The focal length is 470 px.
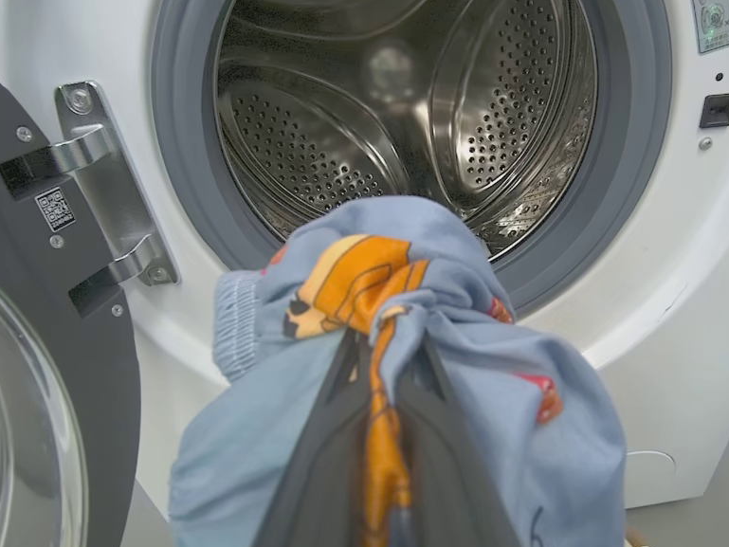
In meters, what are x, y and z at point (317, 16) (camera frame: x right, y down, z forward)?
(-0.055, -0.302, 0.530)

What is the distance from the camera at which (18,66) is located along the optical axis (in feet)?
0.80

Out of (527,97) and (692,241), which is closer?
(692,241)

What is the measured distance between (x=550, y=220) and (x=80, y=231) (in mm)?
320

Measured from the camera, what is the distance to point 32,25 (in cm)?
23.7

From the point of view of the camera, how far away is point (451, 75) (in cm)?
57.9

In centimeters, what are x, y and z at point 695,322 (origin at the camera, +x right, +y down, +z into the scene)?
(26.0, 4.0, 34.3)

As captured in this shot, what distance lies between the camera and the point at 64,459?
17.8 cm

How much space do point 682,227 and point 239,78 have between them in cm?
51.6

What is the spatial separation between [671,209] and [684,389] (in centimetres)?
17.5

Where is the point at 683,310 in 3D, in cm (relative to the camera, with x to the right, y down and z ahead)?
(24.5, 2.9, 33.6)

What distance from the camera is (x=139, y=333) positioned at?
339mm

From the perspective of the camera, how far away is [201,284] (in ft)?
1.11

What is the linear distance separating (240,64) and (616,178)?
1.526 feet

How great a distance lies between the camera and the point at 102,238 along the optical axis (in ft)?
0.90

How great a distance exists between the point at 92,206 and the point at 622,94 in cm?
33.3

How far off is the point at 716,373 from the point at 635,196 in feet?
0.64

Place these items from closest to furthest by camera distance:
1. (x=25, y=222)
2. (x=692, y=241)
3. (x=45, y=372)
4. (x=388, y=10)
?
1. (x=45, y=372)
2. (x=25, y=222)
3. (x=692, y=241)
4. (x=388, y=10)

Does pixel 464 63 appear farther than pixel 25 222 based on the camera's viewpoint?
Yes

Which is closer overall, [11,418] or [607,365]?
[11,418]

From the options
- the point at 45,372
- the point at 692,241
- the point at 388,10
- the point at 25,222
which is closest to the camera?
the point at 45,372

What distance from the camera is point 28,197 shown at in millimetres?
227

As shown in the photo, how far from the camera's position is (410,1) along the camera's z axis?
0.51 m
